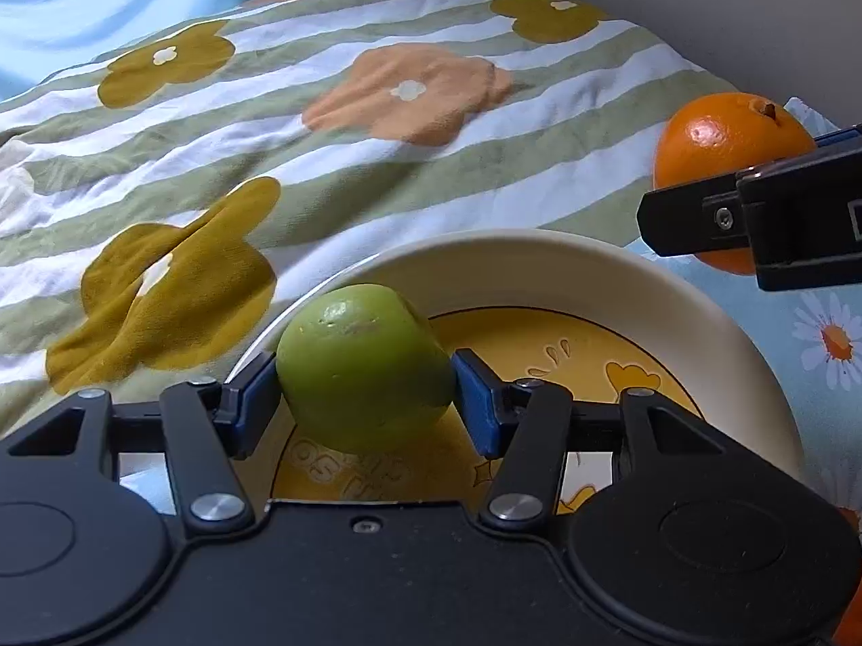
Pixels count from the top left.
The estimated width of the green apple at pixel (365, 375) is 0.045 m.
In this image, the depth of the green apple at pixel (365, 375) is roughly 0.128 m.
